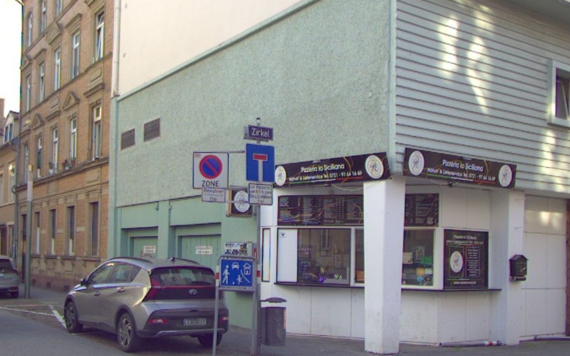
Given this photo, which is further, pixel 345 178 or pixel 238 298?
pixel 238 298

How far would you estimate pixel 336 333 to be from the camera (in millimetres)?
11700

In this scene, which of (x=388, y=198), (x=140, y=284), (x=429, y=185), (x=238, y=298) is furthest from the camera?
(x=238, y=298)

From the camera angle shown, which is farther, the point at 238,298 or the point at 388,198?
the point at 238,298

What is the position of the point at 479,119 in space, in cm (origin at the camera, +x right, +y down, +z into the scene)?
(345, -98, 1166)

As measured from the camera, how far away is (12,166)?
93.0 ft

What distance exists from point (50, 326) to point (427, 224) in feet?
25.4

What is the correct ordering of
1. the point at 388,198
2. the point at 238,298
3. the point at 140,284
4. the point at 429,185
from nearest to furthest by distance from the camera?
the point at 140,284
the point at 388,198
the point at 429,185
the point at 238,298

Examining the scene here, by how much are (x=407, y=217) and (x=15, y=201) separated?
22.3 metres

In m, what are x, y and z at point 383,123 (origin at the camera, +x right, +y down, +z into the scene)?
(1.57, -0.84, 10.24)

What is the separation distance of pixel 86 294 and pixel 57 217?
1363 cm

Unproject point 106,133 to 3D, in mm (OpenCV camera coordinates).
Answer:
(-5926, -1467, 18939)

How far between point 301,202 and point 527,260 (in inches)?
204

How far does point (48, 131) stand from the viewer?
24.1 m

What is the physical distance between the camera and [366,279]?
10214 mm

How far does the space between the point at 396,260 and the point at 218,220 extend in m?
4.23

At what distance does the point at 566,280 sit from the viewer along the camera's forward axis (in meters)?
14.3

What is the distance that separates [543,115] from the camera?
1294cm

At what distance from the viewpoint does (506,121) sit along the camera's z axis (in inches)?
479

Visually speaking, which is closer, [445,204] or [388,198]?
[388,198]

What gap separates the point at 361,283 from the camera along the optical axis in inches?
405

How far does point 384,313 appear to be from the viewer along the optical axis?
10.1m

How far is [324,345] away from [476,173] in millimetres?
4138
